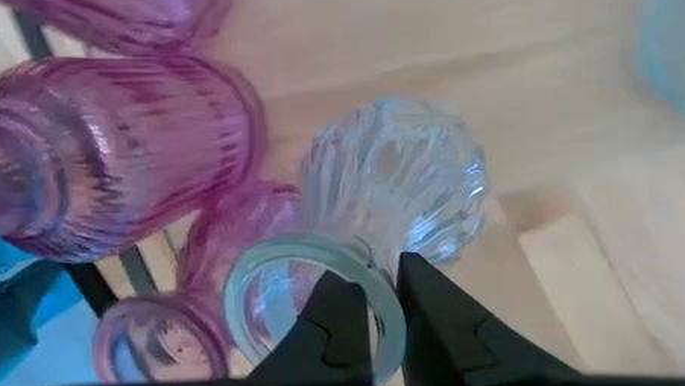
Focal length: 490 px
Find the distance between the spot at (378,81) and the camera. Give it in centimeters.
34.8 centimeters
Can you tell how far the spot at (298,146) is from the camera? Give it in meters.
0.369 meters
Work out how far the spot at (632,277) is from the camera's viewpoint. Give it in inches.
13.5 inches
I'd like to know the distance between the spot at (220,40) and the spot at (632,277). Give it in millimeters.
335 millimeters
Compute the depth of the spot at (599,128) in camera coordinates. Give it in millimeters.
326 millimeters
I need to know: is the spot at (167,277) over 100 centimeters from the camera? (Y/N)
N
